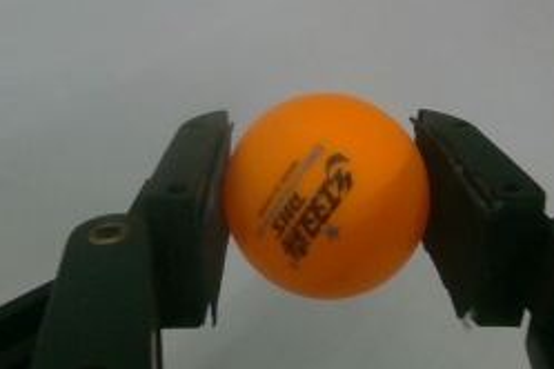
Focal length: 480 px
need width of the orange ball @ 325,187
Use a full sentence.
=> The orange ball @ 325,187 is approximately 3.6 cm in width.
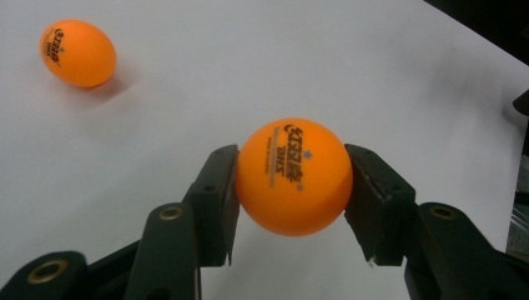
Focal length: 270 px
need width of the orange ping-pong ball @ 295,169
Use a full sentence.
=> The orange ping-pong ball @ 295,169 is approximately 3.4 cm in width.
